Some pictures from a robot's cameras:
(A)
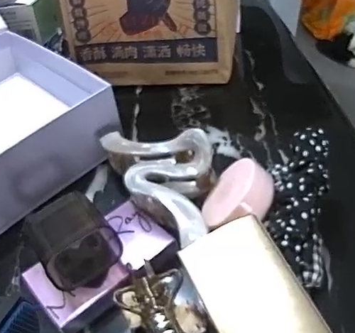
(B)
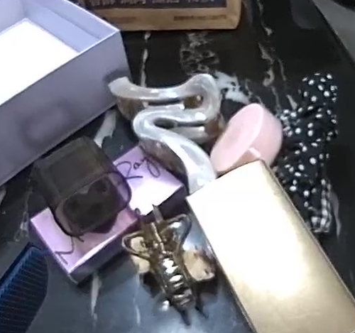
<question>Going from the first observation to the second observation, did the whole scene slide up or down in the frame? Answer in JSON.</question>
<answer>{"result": "up"}</answer>
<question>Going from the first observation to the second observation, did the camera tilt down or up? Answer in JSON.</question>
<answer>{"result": "down"}</answer>
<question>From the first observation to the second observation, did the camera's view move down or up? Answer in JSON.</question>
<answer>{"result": "down"}</answer>
